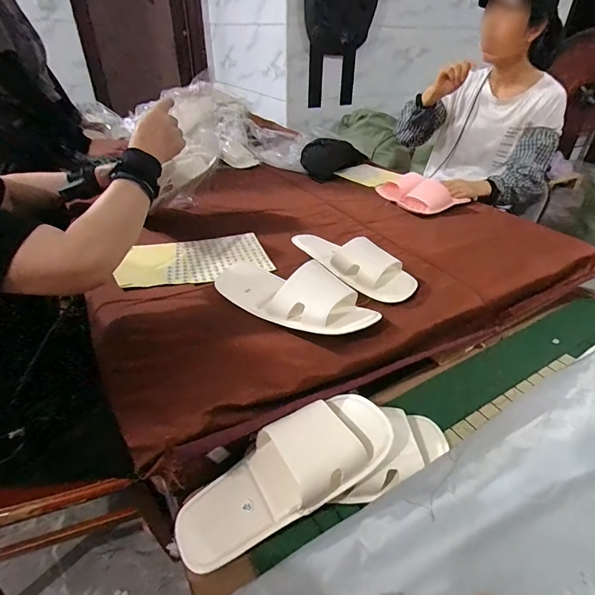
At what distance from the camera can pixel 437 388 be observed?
0.62 m

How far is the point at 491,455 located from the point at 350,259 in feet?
1.16

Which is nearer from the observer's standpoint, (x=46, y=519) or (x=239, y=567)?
(x=239, y=567)

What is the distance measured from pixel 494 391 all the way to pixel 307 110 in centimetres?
226.8

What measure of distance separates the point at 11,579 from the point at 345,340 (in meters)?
1.09

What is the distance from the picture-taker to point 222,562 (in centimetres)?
40.6

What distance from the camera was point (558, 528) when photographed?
0.44 meters

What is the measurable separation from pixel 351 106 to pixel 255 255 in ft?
7.33

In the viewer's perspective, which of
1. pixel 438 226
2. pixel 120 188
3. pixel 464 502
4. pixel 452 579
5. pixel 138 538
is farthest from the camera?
pixel 138 538

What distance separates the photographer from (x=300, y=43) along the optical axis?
212.1 cm

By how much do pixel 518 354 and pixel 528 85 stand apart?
92.8cm

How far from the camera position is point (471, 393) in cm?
61.0

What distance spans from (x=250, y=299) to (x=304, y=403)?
20.2cm

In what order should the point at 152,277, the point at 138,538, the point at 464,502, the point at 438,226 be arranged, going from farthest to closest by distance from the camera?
1. the point at 138,538
2. the point at 438,226
3. the point at 152,277
4. the point at 464,502

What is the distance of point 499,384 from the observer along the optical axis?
62.6 centimetres

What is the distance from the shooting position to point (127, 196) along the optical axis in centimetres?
58.4

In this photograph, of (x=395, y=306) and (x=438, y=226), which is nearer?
(x=395, y=306)

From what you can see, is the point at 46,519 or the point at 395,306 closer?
the point at 395,306

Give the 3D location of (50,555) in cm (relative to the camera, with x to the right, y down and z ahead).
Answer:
(-65.6, 68.3, 99.9)

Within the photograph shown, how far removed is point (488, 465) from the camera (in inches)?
19.40

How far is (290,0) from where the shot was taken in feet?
6.52

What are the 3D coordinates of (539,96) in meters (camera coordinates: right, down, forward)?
(0.710, -0.590, 1.104)

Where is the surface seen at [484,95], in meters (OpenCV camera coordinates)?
(0.599, -0.646, 1.205)
